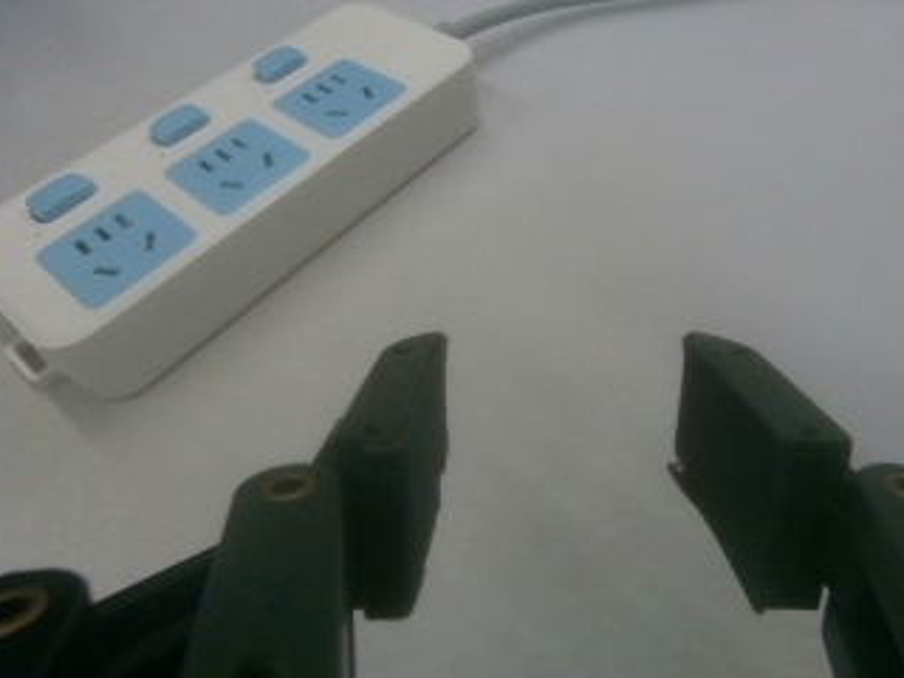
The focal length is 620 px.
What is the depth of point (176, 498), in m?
0.159
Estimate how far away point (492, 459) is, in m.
0.161
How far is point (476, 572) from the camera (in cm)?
14.6
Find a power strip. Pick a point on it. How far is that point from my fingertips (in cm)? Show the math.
Where the fingertips would meet: pixel (558, 385), depth ≈ 11.2 cm
Power strip: pixel (216, 176), depth ≈ 18.5 cm
Ahead = object depth − fingertip depth = 18.5 − 11.2 = 7.3 cm
Right of the fingertips ≈ -9.8 cm
Down from the fingertips ≈ -5.8 cm
Total distance = √(ahead² + right² + down²) = √(7.3² + (-9.8)² + (-5.8)²) = 13.5 cm
